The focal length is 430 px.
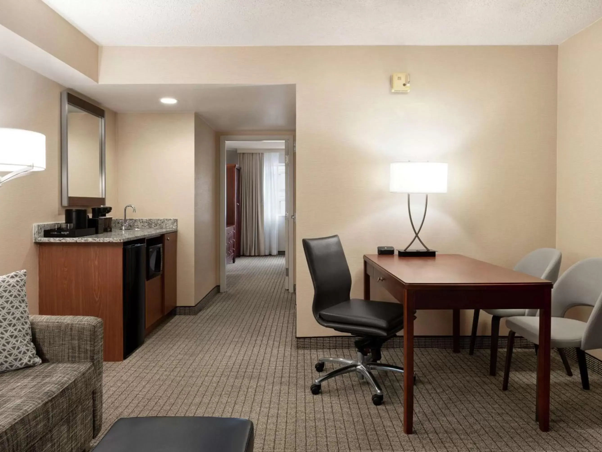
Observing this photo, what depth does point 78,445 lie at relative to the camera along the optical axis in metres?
1.77

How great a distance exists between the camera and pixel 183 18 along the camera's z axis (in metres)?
2.86

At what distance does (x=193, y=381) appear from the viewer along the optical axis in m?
2.74

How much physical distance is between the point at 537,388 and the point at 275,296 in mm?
3611

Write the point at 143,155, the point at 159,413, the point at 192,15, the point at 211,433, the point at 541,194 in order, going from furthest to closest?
the point at 143,155, the point at 541,194, the point at 192,15, the point at 159,413, the point at 211,433

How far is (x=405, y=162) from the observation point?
10.0 ft

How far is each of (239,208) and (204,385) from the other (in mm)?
7169

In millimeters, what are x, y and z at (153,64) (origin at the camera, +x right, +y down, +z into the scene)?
(-1156, -1258, 3361)

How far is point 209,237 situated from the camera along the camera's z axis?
205 inches

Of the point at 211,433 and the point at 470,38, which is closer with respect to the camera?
the point at 211,433

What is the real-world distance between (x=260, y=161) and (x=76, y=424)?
8282 millimetres

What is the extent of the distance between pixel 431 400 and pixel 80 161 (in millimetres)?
3236

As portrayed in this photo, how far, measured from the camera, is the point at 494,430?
2.14 m

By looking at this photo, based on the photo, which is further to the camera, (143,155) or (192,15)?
(143,155)

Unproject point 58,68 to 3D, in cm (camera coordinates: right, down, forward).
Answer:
(-172, -111, 304)

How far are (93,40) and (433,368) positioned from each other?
3443mm

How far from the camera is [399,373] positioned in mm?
2674

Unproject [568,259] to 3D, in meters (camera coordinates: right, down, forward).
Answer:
(1.97, 0.25, 3.22)

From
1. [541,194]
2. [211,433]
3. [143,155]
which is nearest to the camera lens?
[211,433]

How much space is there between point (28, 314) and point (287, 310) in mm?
3016

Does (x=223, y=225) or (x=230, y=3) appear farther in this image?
(x=223, y=225)

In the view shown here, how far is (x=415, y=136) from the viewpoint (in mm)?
3380

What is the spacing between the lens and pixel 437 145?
338 centimetres
